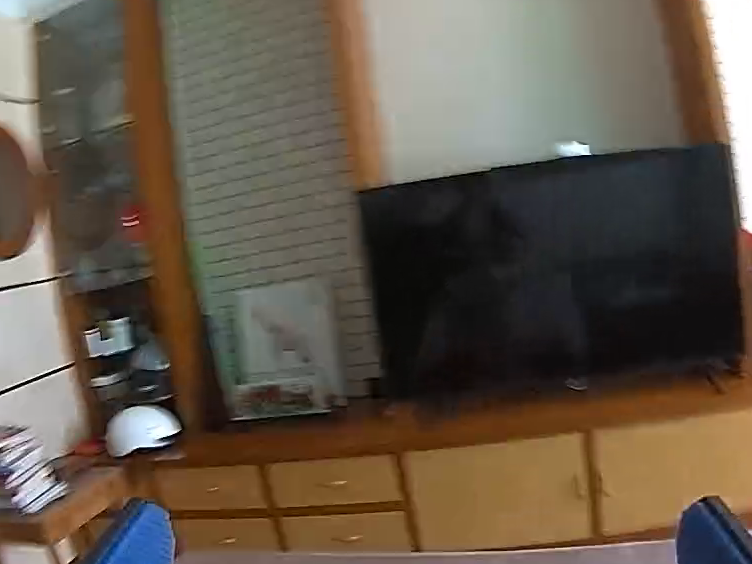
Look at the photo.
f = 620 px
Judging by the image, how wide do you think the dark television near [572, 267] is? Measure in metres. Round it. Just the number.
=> 0.71
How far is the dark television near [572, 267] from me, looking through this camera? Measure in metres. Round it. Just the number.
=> 1.91
